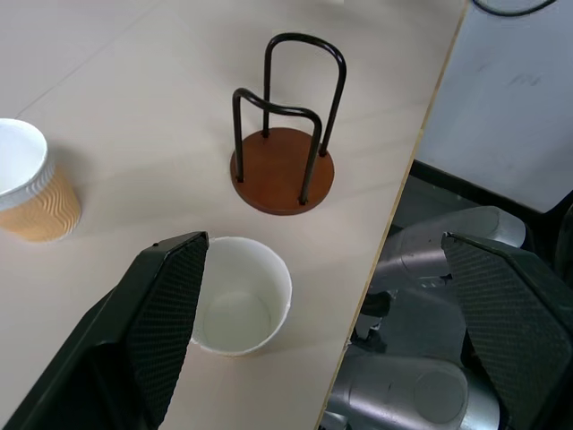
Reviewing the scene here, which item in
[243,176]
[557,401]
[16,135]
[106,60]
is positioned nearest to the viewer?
[557,401]

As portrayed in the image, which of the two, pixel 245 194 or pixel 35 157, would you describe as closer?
pixel 35 157

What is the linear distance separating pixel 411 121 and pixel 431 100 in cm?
5.1

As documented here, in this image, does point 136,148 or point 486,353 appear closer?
point 486,353

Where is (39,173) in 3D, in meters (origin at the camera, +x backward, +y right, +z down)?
(-0.249, -0.175, -0.031)

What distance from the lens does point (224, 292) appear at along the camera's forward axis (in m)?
0.294

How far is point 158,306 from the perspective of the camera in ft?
0.229

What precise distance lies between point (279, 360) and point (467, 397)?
8.67 inches

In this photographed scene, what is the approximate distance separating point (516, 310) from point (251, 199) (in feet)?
0.914

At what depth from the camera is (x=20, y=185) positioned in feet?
0.792

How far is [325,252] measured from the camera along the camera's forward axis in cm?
32.5

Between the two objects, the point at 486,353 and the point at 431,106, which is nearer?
the point at 486,353

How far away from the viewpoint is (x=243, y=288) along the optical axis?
0.290 m

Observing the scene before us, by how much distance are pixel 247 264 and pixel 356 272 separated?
0.377ft

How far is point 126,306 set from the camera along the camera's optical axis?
0.064m

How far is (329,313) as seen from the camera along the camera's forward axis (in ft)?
0.981

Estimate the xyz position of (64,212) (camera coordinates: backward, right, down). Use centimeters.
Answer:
(-29.7, -18.8, -0.4)

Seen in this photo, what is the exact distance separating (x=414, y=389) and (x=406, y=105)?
33.2 cm

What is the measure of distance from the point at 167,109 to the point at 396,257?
0.414 m

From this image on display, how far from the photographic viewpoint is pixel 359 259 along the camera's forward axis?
1.065 ft

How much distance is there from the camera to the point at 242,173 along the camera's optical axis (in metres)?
0.332

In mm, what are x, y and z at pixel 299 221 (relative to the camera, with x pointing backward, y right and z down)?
(-338, 12, 5)

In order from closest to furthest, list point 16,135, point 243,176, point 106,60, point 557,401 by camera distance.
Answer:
point 557,401
point 16,135
point 243,176
point 106,60
